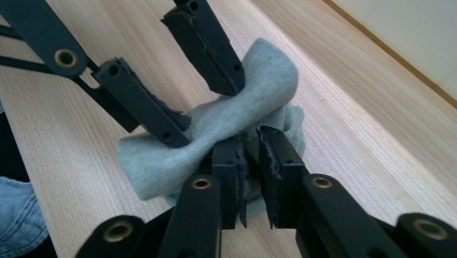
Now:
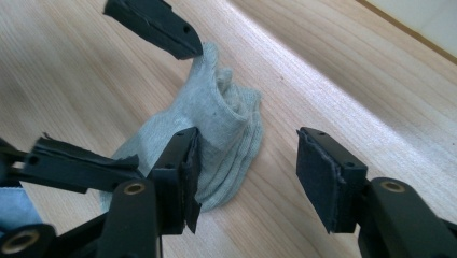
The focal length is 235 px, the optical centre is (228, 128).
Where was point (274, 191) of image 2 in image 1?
hidden
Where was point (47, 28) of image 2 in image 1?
[95, 11]
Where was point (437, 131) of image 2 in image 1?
[454, 167]
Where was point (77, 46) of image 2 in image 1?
[123, 32]
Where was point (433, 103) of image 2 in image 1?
[450, 143]
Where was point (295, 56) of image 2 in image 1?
[335, 83]
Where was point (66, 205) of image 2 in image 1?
[74, 186]
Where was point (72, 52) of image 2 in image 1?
[117, 36]
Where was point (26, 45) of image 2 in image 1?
[68, 20]
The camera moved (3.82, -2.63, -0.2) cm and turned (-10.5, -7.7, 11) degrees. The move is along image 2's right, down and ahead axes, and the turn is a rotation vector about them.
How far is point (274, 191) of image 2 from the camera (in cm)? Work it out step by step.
Same point in image 1: hidden, so can't triangulate
Depth ≈ 11.6 cm
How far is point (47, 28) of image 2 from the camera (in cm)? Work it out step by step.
Same point in image 1: (95, 11)
Lens distortion: small
Corrected for the turn = (95, 11) rotated by (10.5, 7.7, -11) degrees = (99, -10)
Parallax in x = 99 - 47 = 52 px
Pixels from centre = 99 - 228 = -129 px
Depth = (focal length · move right - pixels from centre · move ahead) / parallax = (235 · 3.82 - (-129) · (-0.2)) / 52 = (897.7 - 25.8) / 52 = 871.9 / 52 = 16.8 cm
